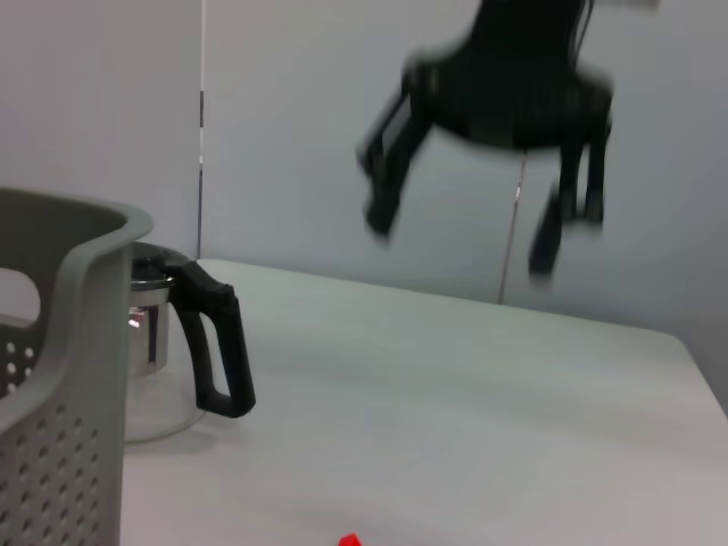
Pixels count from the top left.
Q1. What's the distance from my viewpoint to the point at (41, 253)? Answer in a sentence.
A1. The point at (41, 253) appears at a camera distance of 304 millimetres.

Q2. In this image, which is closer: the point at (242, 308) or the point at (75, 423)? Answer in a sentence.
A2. In the depth comparison of the point at (242, 308) and the point at (75, 423), the closer one is the point at (75, 423).

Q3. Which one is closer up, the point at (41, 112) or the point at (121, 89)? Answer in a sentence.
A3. Measured from the camera, the closer of the point at (41, 112) and the point at (121, 89) is the point at (41, 112).

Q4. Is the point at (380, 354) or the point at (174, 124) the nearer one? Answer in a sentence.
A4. Checking the point at (380, 354) against the point at (174, 124), the one with less depth is the point at (380, 354).

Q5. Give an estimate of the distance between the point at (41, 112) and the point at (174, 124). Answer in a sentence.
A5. A string stretched from the point at (41, 112) to the point at (174, 124) would measure 225 millimetres.

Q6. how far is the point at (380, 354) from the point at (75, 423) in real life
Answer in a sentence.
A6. The real-world distance between the point at (75, 423) and the point at (380, 354) is approximately 436 millimetres.

